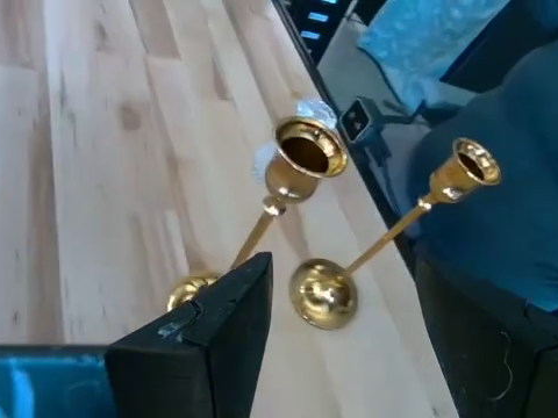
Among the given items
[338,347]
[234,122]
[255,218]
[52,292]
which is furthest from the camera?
[234,122]

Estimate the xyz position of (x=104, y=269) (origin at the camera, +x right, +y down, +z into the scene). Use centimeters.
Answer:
(-13.0, 4.6, 29.3)

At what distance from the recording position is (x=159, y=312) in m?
0.290

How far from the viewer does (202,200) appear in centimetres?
36.2

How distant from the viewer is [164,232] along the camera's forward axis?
0.329 metres

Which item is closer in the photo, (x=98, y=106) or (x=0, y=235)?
(x=0, y=235)

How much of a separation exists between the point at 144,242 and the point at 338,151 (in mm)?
213

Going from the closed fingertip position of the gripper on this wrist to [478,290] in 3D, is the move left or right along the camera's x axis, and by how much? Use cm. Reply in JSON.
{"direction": "right", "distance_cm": 2.3}

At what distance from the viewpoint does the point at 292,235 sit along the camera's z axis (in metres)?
0.378

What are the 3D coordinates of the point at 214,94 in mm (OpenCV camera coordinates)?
(-75, -135, 454)

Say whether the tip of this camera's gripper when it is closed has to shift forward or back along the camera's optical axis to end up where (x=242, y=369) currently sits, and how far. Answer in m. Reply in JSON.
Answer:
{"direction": "back", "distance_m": 0.033}

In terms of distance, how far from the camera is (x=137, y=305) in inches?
11.32

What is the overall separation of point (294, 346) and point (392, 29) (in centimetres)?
253.2

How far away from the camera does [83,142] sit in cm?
35.0

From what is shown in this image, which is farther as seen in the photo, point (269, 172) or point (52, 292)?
point (52, 292)

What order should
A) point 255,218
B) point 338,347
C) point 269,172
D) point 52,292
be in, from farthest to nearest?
point 255,218 > point 338,347 > point 52,292 > point 269,172

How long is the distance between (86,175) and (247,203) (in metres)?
0.140

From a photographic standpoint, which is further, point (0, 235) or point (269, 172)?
point (0, 235)

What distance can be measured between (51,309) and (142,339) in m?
0.246

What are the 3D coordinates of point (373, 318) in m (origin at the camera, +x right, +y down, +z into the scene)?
(0.092, 0.107, 0.358)

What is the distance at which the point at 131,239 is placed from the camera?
31.4cm

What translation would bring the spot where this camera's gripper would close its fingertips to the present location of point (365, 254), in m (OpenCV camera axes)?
(0.048, 0.015, 0.180)

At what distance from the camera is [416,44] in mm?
2261

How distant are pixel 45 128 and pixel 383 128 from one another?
1.154ft

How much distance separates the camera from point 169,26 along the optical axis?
500mm

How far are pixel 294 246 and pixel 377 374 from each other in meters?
0.139

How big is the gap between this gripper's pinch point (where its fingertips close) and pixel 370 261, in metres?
0.302
